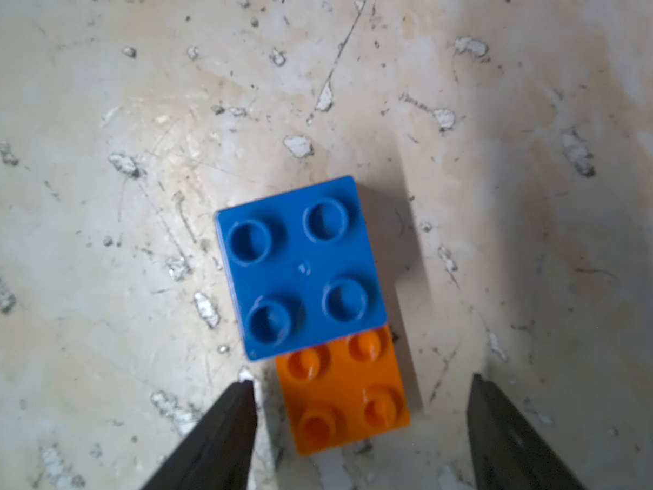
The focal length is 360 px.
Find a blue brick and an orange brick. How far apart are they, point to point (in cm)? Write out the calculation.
Blue brick: at (301, 266), depth ≈ 8.6 cm
Orange brick: at (346, 396), depth ≈ 9.3 cm
Difference across the image ≈ 3.4 cm
Depth difference = 9.3 - 8.6 = 0.7 cm
Total distance = √(difference across the image² + depth difference²) = √(3.4² + 0.7²) = 3.5 cm
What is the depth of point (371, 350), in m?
0.093
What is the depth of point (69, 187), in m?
0.105
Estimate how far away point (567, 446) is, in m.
0.106
